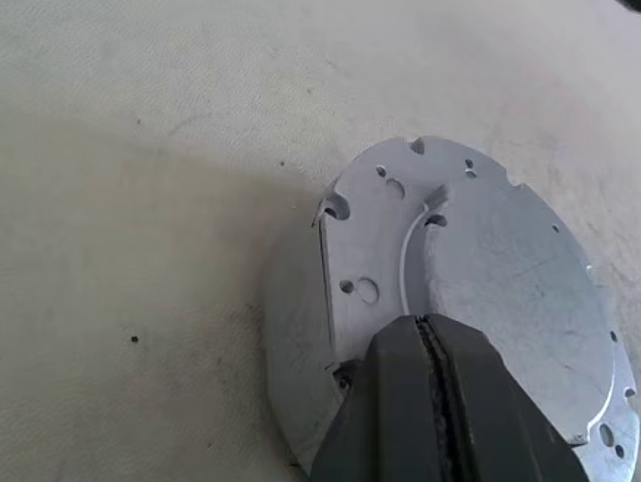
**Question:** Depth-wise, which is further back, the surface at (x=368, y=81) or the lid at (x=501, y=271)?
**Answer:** The surface at (x=368, y=81)

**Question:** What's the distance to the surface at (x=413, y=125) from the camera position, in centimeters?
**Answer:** 20.6 centimeters

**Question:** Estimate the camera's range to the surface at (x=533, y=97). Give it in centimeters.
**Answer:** 27.8 centimeters

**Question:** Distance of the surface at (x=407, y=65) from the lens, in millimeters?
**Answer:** 224 millimeters

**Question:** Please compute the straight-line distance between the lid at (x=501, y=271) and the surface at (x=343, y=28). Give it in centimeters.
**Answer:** 12.3 centimeters

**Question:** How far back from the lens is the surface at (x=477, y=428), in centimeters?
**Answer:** 6.3 centimeters

